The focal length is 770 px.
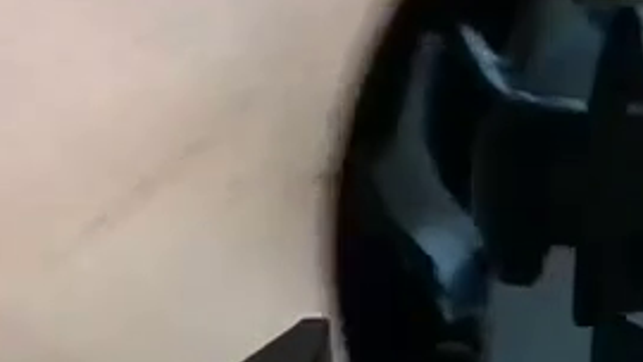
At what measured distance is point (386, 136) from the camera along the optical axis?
0.115 meters

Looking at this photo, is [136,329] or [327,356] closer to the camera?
[327,356]

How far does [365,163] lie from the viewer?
0.117 m

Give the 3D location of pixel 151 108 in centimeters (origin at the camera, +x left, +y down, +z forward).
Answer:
(2.6, -1.1, 12.2)

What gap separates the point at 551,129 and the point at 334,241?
0.122 ft

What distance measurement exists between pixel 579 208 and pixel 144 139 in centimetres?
6.7

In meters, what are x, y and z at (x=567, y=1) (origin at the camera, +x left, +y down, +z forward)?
(-0.034, -0.025, 0.105)

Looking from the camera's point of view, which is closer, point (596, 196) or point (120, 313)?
point (596, 196)

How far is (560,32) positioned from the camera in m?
0.106

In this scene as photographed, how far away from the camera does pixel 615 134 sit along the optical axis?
0.105 metres

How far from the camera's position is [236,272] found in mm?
128

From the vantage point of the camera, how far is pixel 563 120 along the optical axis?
0.107 m

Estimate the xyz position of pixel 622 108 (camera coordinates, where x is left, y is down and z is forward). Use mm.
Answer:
(-42, -10, 105)

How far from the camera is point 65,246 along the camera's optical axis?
0.132m

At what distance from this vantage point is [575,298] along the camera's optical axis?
0.110 metres

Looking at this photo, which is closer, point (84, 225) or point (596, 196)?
point (596, 196)

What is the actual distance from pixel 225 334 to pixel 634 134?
7.3 cm

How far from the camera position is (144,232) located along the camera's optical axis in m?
0.129

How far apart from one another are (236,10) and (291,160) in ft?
0.078

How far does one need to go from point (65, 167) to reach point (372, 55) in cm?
5.3
